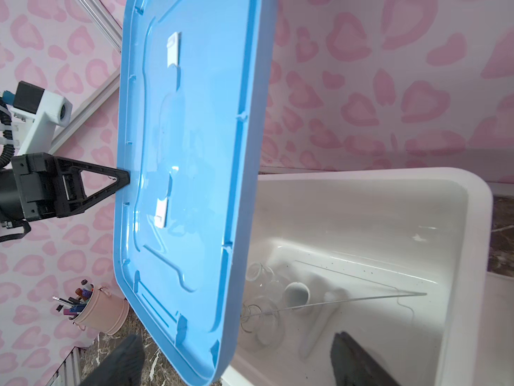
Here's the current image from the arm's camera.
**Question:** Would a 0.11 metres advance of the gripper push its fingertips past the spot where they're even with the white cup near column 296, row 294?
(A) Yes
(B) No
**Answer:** B

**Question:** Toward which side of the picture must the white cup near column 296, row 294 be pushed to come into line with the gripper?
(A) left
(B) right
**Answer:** A

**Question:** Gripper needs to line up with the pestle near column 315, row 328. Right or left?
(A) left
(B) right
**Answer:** B

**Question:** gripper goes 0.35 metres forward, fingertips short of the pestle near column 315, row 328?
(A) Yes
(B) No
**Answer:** B

